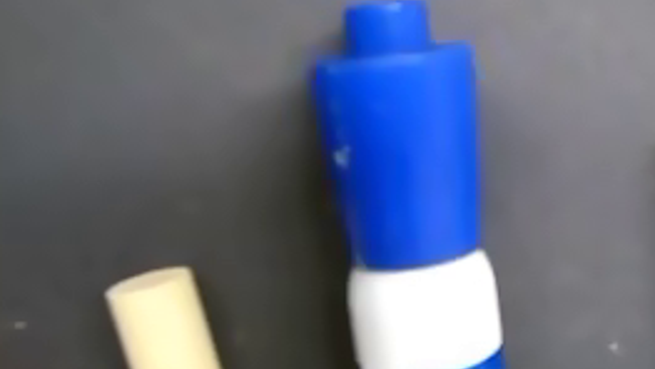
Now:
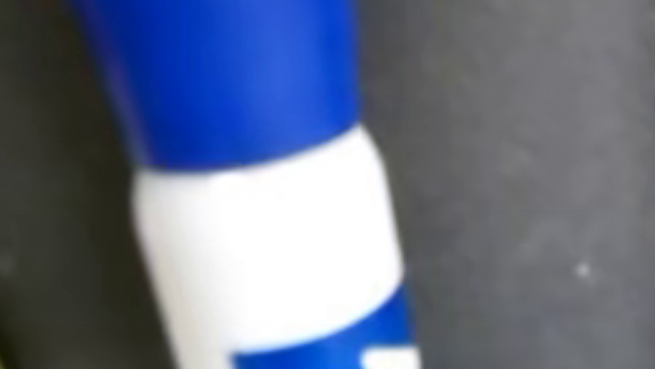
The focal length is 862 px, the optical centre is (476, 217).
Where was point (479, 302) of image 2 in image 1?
[544, 368]
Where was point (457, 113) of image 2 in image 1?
[532, 242]
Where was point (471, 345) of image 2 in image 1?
out of view
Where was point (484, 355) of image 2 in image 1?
out of view
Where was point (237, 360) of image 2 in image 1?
out of view
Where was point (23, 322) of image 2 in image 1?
out of view
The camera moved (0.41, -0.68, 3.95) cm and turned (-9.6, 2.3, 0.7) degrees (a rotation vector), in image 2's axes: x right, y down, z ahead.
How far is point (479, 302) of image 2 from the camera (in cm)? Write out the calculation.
Match in image 1: (544, 368)
Lens distortion: small
With the camera's turn undone = (544, 368) rotated by (9.6, -2.3, -0.7) degrees = (509, 221)
Disparity in y = 221 - 302 = -81 px
Pixels from centre = 221 - 217 = 4 px
Depth = (focal length * move down - pixels from centre * move ahead) / disparity = (862 * (-0.68) - 4 * 3.95) / (-81) = (-586.16 - 15.8) / (-81) = -601.96 / (-81) = 7.4 cm
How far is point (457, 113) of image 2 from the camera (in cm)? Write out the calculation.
Match in image 1: (532, 242)
Lens distortion: small
With the camera's turn undone = (532, 242) rotated by (9.6, -2.3, -0.7) degrees = (497, 96)
Disparity in x = 497 - 457 = 40 px
Pixels from centre = 497 - 476 = 21 px
Depth = (focal length * move right - pixels from centre * move ahead) / disparity = (862 * 0.41 - 21 * 3.95) / 40 = (353.42 - 82.95) / 40 = 270.47 / 40 = 6.8 cm
